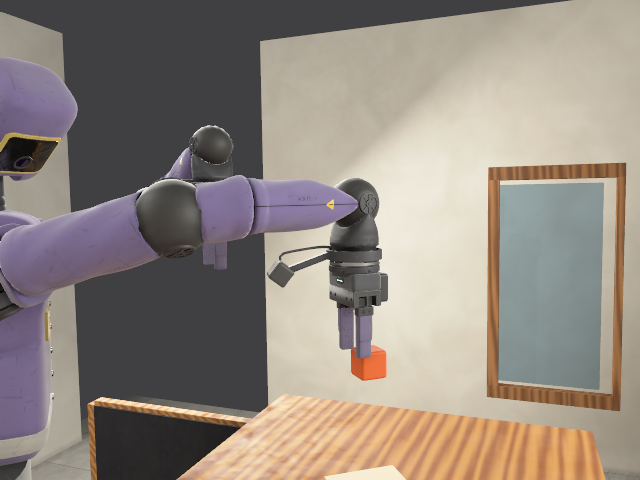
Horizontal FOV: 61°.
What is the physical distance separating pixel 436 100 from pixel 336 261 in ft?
9.173

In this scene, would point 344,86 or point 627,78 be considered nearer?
point 627,78

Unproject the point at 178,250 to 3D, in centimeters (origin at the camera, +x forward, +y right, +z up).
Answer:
(57.4, -14.8, -1.1)

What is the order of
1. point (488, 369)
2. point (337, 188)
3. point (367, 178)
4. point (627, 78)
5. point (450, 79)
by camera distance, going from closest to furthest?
1. point (337, 188)
2. point (488, 369)
3. point (627, 78)
4. point (450, 79)
5. point (367, 178)

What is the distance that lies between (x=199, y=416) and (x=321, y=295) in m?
2.500

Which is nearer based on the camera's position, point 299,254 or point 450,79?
point 450,79

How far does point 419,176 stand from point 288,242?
96.8 centimetres

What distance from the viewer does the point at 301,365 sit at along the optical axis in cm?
368.8

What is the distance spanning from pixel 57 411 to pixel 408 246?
239.9cm

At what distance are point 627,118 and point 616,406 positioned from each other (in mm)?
1510

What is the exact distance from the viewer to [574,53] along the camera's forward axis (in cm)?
297.1

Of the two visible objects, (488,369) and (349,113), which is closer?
(488,369)

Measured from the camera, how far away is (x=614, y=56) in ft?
9.532

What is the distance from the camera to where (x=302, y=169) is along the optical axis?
3582 millimetres

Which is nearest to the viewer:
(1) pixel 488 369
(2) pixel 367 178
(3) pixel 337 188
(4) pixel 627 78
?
(3) pixel 337 188

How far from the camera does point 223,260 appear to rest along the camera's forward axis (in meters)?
0.831

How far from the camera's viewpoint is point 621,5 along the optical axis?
9.439 ft

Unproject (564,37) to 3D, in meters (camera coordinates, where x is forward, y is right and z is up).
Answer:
(2.983, 1.331, 1.103)

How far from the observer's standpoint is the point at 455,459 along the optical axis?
78.3 cm

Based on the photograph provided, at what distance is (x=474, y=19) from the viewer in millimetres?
3140

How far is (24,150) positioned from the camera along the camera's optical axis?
28.01 inches

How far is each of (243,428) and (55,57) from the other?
125.96 inches

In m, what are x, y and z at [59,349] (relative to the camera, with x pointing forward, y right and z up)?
(3.401, -1.617, -0.680)
